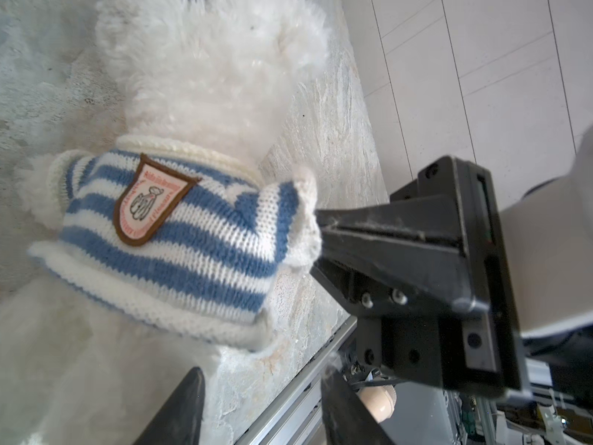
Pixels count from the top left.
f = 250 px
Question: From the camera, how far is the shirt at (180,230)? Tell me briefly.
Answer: Measured from the camera, the shirt at (180,230) is 0.088 meters away.

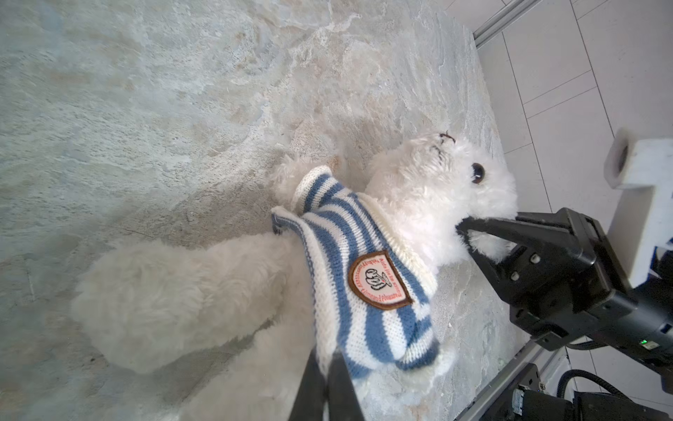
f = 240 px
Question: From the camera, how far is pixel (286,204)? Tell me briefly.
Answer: Measured from the camera, pixel (286,204) is 0.224 meters away.

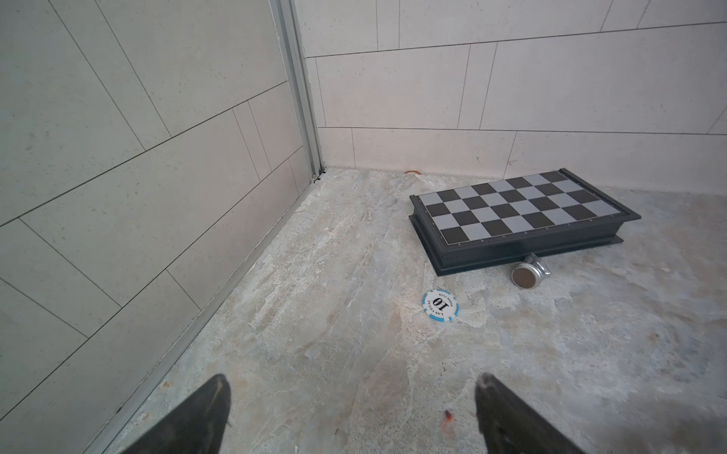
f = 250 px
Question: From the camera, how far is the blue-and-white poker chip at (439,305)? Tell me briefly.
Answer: Measured from the camera, the blue-and-white poker chip at (439,305) is 0.294 meters away.

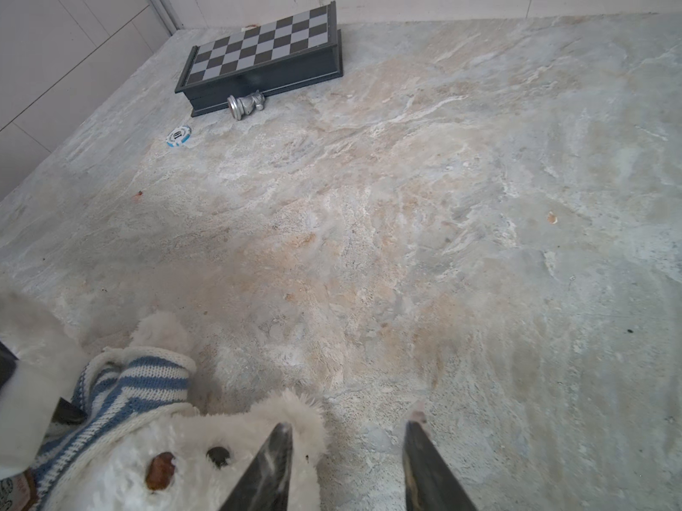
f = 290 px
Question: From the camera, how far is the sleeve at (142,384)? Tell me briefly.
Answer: Measured from the camera, the sleeve at (142,384) is 0.195 meters away.

